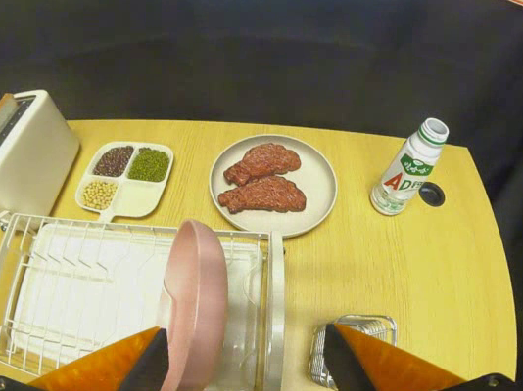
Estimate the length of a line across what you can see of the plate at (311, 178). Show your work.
Real size ≈ 20.4 cm
Edges: (211, 173), (336, 195)
Size in the image = √((336 - 211)² + (195 - 173)²) = 127 px
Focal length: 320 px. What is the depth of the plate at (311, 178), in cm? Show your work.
Depth = focal length · real size / size in the image = 320 · 20.4 / 127 = 51.4 cm
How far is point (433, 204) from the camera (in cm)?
50.0
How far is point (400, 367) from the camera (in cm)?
9.5
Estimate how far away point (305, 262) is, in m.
0.442
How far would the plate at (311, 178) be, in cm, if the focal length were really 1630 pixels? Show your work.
Depth = focal length · real size / size in the image = 1630 · 20.4 / 127 = 261.8 cm
